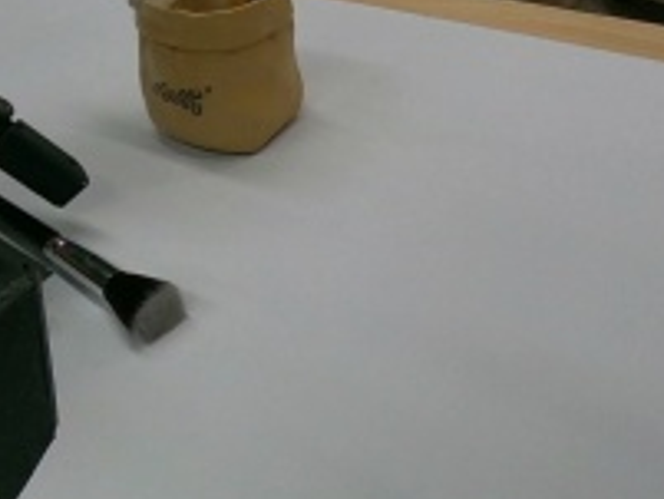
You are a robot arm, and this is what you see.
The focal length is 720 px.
From where the picture was taken, point [427, 104] is about 39.4 centimeters away.
distance from point [87, 97] to point [246, 196] is roughly 15.5 centimeters
The camera sees point [94, 170] at a depth of 36.8 centimeters.
Point [246, 196] has a depth from the camera of 34.0 centimeters.
Point [639, 97] is farther from the camera than point [74, 252] by 8.3 centimeters.
The range from the camera to point [308, 54] is 45.2 centimeters.
